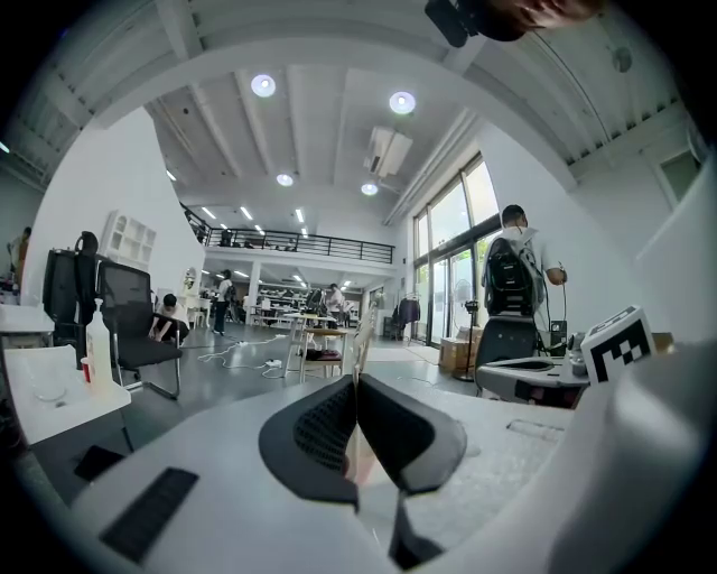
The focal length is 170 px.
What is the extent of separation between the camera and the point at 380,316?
21.063 feet

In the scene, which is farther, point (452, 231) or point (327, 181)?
point (327, 181)

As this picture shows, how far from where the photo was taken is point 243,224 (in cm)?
615.2

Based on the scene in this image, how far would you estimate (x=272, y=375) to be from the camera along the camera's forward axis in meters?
1.76

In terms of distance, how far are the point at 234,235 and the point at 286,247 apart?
2.26 m

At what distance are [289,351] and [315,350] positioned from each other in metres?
0.50

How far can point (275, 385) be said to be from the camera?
151.9 centimetres

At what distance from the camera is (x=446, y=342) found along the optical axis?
2547 mm

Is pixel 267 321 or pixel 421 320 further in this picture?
pixel 267 321

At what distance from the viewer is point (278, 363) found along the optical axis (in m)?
2.09

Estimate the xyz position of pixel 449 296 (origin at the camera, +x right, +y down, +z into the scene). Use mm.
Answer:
(2163, 197, 3698)

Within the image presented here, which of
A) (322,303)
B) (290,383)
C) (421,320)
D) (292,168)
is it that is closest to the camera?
(290,383)

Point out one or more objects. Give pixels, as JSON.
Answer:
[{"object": "beige toothbrush", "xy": [361, 336]}]

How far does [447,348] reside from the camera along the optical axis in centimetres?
250.4

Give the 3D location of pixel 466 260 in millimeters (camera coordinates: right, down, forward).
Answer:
(2362, -599, 3290)

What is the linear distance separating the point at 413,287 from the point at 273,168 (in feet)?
22.13

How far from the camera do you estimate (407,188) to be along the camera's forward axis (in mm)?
4584

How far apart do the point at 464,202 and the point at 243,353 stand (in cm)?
535.5
